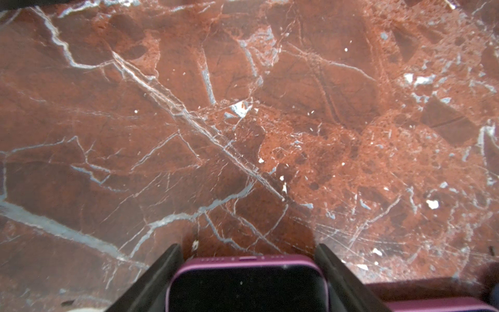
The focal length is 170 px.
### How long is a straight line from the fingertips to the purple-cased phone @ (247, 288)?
1.9 centimetres.

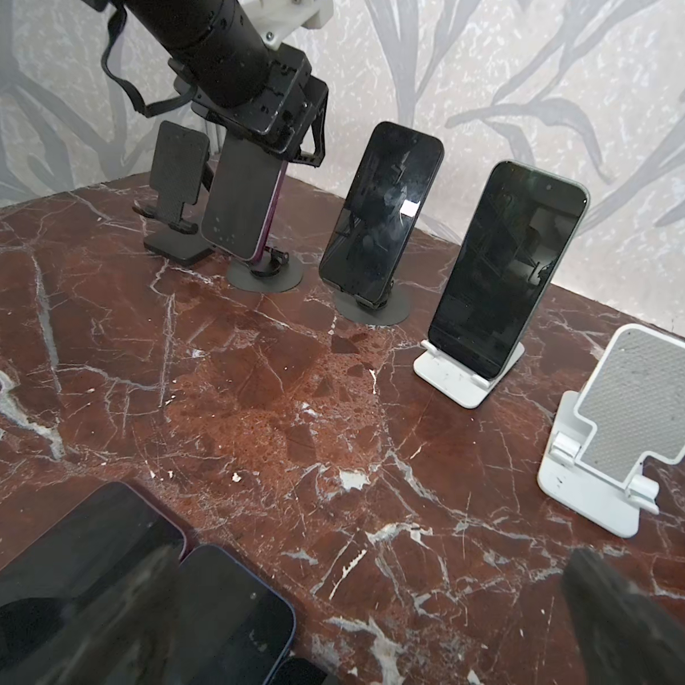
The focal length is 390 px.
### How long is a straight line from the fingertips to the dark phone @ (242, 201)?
34.2 centimetres.

